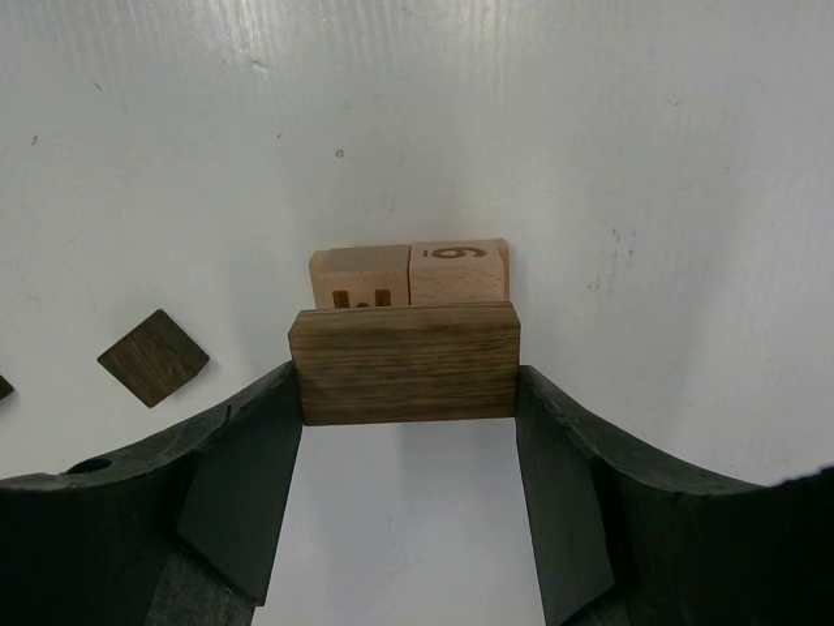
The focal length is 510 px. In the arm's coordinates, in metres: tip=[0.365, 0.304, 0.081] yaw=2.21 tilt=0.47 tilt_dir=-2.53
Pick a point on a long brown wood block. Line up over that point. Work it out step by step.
Long brown wood block: at (398, 364)
Spot straight below the gripper: (409, 374)
Error right in the image: about -0.002 m
Error up in the image: about 0.010 m
Image right, in the arm's axes = (cos(yaw), sin(yaw)) = (cos(2.21), sin(2.21)) = (-0.597, 0.803)
Image up, in the arm's axes = (-sin(yaw), cos(yaw)) = (-0.803, -0.597)
Move = error right * image right + error up * image up = -0.002 * (-0.597, 0.803) + 0.010 * (-0.803, -0.597) = (-0.007, -0.008) m
Goal = tip + move = (0.365, 0.304) + (-0.007, -0.008) = (0.358, 0.296) m
Distance to move = sqrt((-0.007)^2 + (-0.008)^2) = 0.011 m
Lined up already (within 0.02 m)? 0.011 < 0.02, so yes
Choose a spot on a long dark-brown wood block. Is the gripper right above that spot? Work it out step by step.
Long dark-brown wood block: at (154, 359)
Spot straight below the gripper: (409, 374)
Error right in the image: about -0.107 m
Error up in the image: about -0.023 m (measured parallel to the ground, though from here the point appears above the landing spot)
Image right, in the arm's axes = (cos(yaw), sin(yaw)) = (cos(2.21), sin(2.21)) = (-0.597, 0.803)
Image up, in the arm's axes = (-sin(yaw), cos(yaw)) = (-0.803, -0.597)
Move = error right * image right + error up * image up = -0.107 * (-0.597, 0.803) + (-0.023) * (-0.803, -0.597) = (0.082, -0.072) m
Goal = tip + move = (0.365, 0.304) + (0.082, -0.072) = (0.447, 0.232) m
Distance to move = sqrt(0.082^2 + (-0.072)^2) = 0.109 m
Lined up (within 0.02 m)? 0.109 >= 0.02, so no
